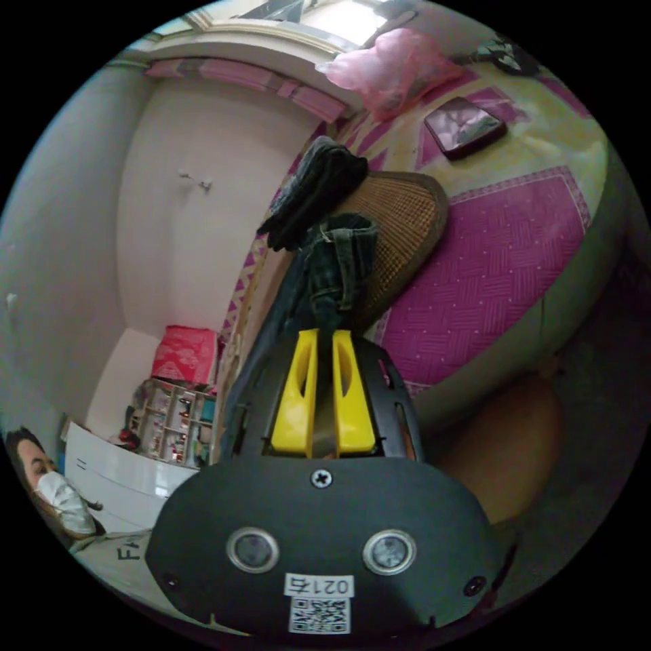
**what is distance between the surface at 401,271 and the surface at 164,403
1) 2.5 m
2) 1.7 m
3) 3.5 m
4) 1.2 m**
3) 3.5 m

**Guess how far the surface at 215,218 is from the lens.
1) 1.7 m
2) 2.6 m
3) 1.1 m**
1) 1.7 m

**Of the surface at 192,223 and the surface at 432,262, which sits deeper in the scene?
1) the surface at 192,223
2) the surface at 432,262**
1) the surface at 192,223

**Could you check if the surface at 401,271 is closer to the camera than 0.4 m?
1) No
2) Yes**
2) Yes

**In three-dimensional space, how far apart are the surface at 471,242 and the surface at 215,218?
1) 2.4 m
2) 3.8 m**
1) 2.4 m

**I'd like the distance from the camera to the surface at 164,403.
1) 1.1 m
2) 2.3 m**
2) 2.3 m

